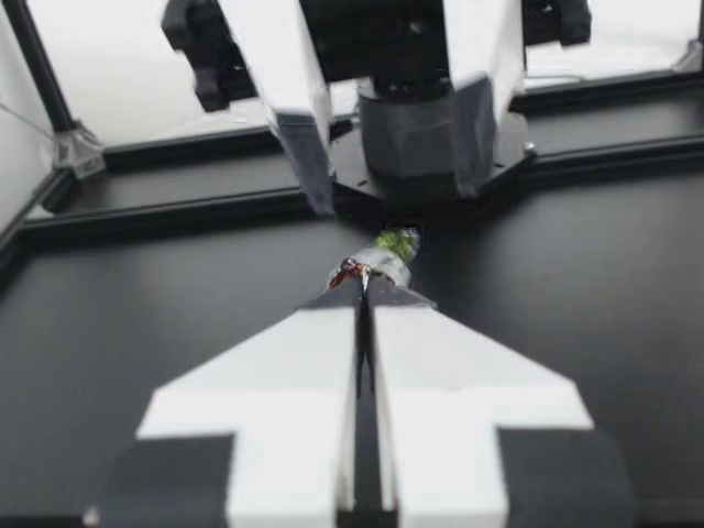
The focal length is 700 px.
| pixel (634, 56) depth value | 801 millimeters |
| depth to pixel (554, 168) | 633 millimeters |
| depth of pixel (597, 179) | 615 millimeters |
| distance from camera to pixel (488, 277) | 526 millimeters |
| pixel (153, 377) z-depth | 497 millimeters |
